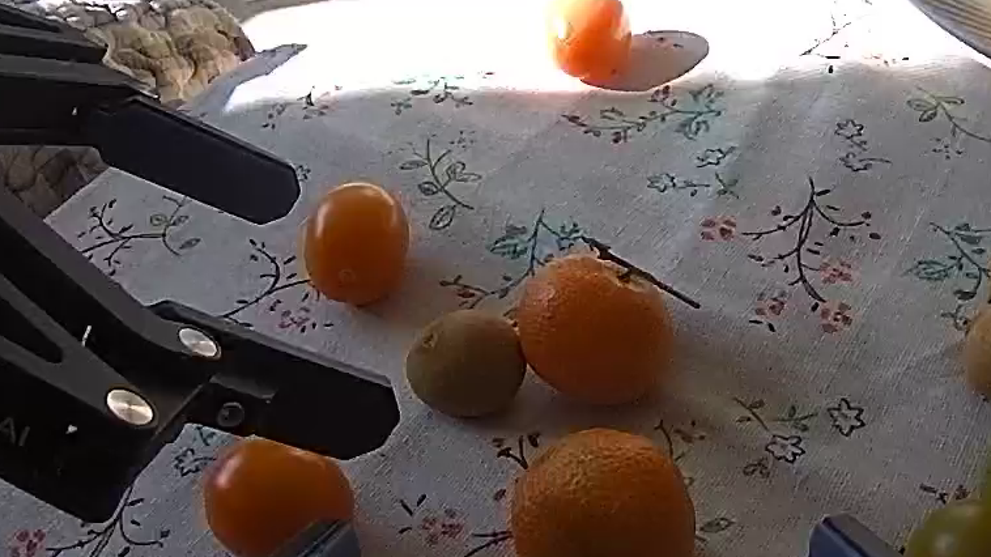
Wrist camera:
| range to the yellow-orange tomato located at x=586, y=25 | 31.7cm. |
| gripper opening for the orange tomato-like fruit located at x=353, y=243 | 2.9cm. |
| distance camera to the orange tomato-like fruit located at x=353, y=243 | 25.7cm. |
